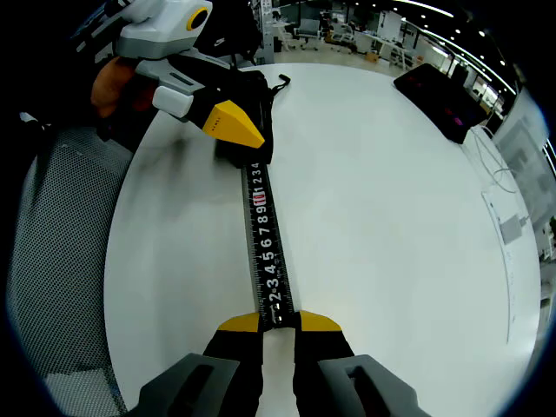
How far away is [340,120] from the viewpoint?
0.218m

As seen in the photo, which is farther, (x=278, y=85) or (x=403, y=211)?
(x=278, y=85)

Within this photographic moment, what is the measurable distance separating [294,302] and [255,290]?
0.102 ft

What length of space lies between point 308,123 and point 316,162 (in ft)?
0.235

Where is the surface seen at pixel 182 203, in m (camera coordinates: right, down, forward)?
(-0.098, -0.018, 0.168)

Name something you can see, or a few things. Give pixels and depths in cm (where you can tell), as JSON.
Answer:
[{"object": "black blade", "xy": [266, 253], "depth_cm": 12.4}, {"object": "mesh chair", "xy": [52, 260]}, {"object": "black tape measure case", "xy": [260, 106], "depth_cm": 14.9}]

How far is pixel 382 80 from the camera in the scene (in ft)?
1.042

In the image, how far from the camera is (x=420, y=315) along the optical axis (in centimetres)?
11.6

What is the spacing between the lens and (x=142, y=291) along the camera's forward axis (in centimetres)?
13.0

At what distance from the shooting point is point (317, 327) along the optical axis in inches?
3.25

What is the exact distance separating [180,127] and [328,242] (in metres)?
0.270

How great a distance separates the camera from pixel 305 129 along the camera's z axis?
0.207m

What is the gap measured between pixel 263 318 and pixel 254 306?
0.027 m

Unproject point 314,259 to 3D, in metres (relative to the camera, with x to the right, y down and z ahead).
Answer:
(0.027, 0.030, 0.142)

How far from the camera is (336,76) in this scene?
29.5 cm

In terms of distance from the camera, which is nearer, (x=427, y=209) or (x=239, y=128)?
(x=239, y=128)

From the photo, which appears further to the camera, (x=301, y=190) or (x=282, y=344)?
(x=301, y=190)

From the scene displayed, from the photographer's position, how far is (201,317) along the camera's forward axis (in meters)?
0.123
